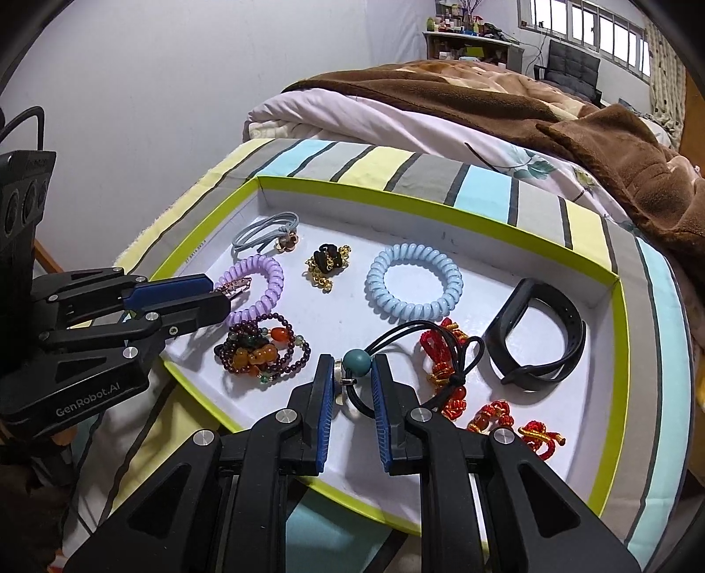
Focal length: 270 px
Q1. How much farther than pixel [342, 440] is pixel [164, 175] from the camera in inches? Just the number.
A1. 31.3

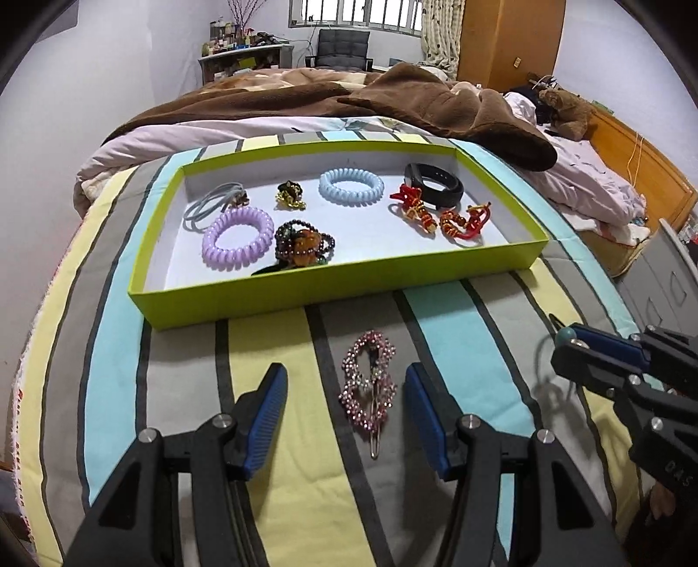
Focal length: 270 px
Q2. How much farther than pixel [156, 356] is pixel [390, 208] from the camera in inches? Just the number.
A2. 3.3

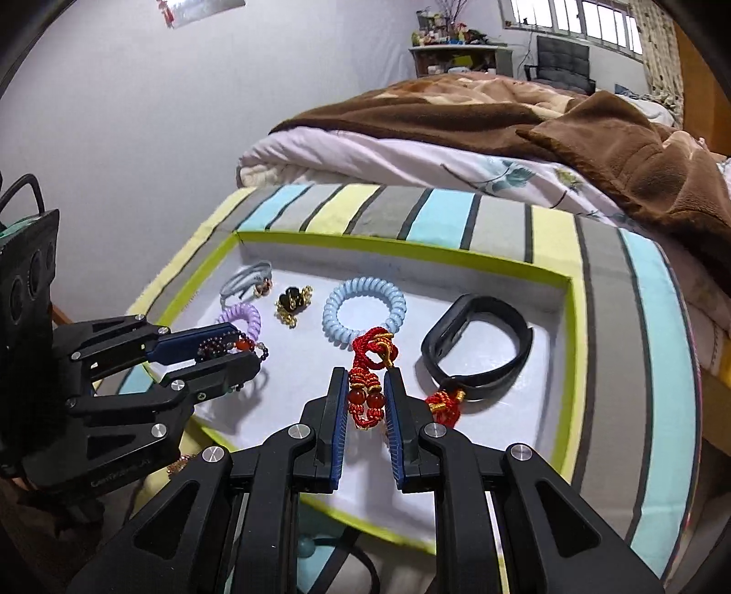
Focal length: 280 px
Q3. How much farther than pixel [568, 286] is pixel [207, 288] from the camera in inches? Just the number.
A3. 3.9

